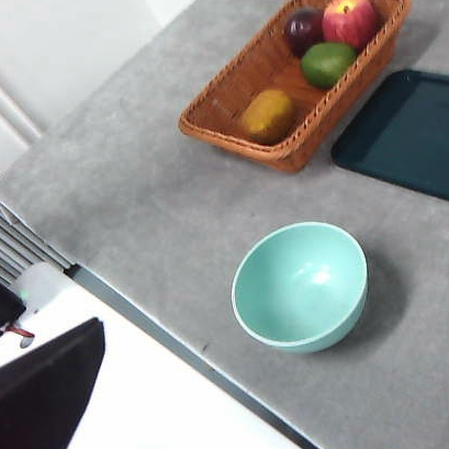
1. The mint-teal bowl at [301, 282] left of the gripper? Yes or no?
No
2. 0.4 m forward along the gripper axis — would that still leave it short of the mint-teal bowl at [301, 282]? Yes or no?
No
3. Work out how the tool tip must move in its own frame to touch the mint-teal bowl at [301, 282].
0.014 m to the right, then 0.158 m down, then 0.307 m forward
